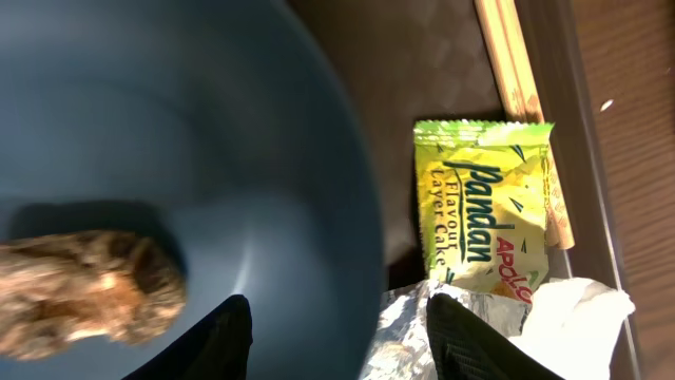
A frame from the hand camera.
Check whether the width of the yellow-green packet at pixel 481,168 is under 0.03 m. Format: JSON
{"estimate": false}
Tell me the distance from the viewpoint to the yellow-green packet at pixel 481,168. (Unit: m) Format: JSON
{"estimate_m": 0.143}
